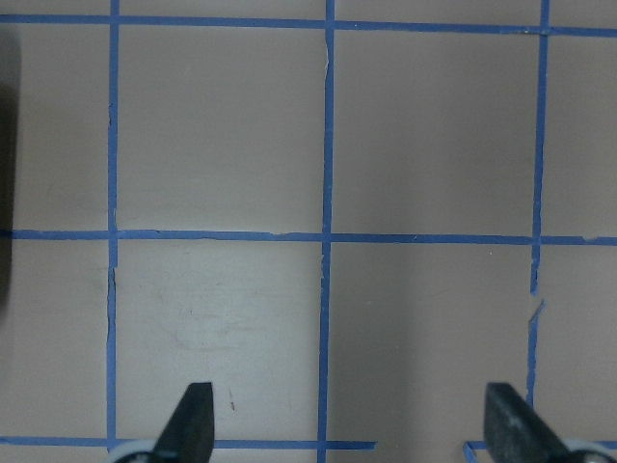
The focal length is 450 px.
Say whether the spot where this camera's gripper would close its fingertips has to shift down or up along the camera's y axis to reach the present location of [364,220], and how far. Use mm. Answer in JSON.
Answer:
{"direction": "up", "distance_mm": 70}

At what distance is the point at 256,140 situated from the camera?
502 millimetres

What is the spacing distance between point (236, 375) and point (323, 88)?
0.341 meters

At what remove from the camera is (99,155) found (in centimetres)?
49.9

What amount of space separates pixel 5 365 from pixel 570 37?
743mm

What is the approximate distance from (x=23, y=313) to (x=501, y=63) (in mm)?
611

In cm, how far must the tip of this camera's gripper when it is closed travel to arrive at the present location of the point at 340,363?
36.4

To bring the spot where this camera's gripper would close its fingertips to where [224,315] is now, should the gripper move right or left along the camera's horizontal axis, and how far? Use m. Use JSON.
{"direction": "left", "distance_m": 0.113}

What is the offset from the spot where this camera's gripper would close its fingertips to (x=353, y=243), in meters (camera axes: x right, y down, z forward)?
(0.034, -0.044, 0.347)

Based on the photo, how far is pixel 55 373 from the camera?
50.6cm

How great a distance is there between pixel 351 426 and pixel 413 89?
39.2 cm

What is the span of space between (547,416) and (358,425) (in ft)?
0.726

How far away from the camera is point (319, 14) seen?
499mm

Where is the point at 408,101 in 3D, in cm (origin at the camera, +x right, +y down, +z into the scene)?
(10.8, -14.6, 50.4)

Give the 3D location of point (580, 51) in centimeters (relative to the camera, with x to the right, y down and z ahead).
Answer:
(30.5, -20.4, 50.5)

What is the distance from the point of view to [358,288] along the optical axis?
20.06 inches

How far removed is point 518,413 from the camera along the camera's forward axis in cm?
12.4

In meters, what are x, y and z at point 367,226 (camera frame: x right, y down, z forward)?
(0.063, -0.005, 0.508)

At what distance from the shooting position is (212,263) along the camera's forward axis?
506 mm

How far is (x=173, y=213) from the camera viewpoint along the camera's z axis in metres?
0.503

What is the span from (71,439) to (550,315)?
1.868ft

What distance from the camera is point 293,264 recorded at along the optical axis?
1.665ft
